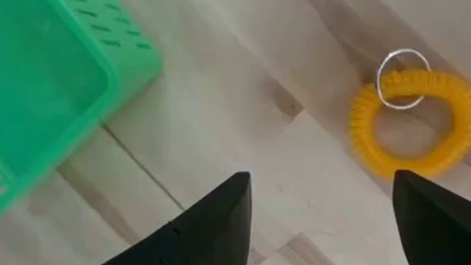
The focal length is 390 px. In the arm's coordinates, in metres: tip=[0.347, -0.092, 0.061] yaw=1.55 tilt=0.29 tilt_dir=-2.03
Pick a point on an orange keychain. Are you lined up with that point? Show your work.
Orange keychain: at (414, 121)
Where the gripper would land: (355, 136)
Error right in the picture ≈ 0.024 m
Error up in the picture ≈ 0.006 m
Picture right, in the arm's axes = (cos(yaw), sin(yaw)) = (cos(1.55), sin(1.55)) = (0.021, 1.000)
Picture up, in the arm's axes = (-sin(yaw), cos(yaw)) = (-1.000, 0.021)
Move = error right * picture right + error up * picture up = 0.024 * (0.021, 1.000) + 0.006 * (-1.000, 0.021) = (-0.005, 0.024) m
Goal = tip + move = (0.347, -0.092) + (-0.005, 0.024) = (0.342, -0.068) m
Distance to move = sqrt((-0.005)^2 + 0.024^2) = 0.025 m
Lined up (within 0.02 m)? 0.025 >= 0.02, so no
